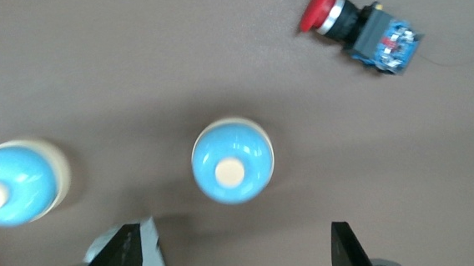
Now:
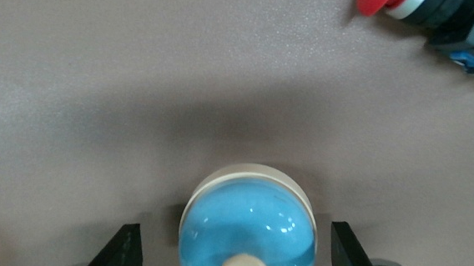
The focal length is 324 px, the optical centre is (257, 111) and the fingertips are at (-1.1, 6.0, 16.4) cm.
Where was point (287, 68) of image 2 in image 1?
[260, 60]
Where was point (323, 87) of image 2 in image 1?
[281, 73]
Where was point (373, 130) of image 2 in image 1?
[310, 99]
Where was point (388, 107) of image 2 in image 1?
[319, 86]
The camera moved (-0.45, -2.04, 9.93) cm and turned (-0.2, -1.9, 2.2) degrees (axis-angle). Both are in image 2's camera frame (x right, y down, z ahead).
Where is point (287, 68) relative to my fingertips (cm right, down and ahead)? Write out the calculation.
Match in image 1: (260, 60)
Lens distortion: small
Without the rotation = (260, 60) rotated by (0.2, 1.9, -2.2) degrees = (269, 59)
Disparity in x = 269 - 287 = -18 px
Pixels from centre = 269 - 257 = 12 px
Depth = (focal length × move right - pixels from centre × move ahead) / disparity = (324 × (-0.45) - 12 × 9.93) / (-18) = (-145.8 - 119.16) / (-18) = -264.96 / (-18) = 14.7 cm
Right of the camera = (x - centre x) × depth / focal length = (287 - 257) × 14.7 / 324 = 1.4 cm
Down from the camera = (y - centre y) × depth / focal length = (68 - 111) × 14.7 / 324 = -2.0 cm
Offset = (right, down, depth) - fingertips = (1.4, -2.0, 14.7) - (-1.1, 6.0, 16.4) = (2.5, -8.0, -1.7) cm
Between the fingers? no
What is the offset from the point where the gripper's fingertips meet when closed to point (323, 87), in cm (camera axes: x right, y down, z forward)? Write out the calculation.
Match in image 1: (281, 73)
Lens distortion: small
Without the rotation = (281, 73) rotated by (0.2, 1.9, -2.2) degrees = (290, 71)
Disparity in x = 290 - 323 = -33 px
Pixels from centre = 290 - 257 = 33 px
Depth = (focal length × move right - pixels from centre × move ahead) / disparity = (324 × (-0.45) - 33 × 9.93) / (-33) = (-145.8 - 327.69) / (-33) = -473.49 / (-33) = 14.3 cm
Right of the camera = (x - centre x) × depth / focal length = (323 - 257) × 14.3 / 324 = 2.9 cm
Down from the camera = (y - centre y) × depth / focal length = (87 - 111) × 14.3 / 324 = -1.1 cm
Offset = (right, down, depth) - fingertips = (2.9, -1.1, 14.3) - (-1.1, 6.0, 16.4) = (4.0, -7.1, -2.1) cm
Between the fingers? no
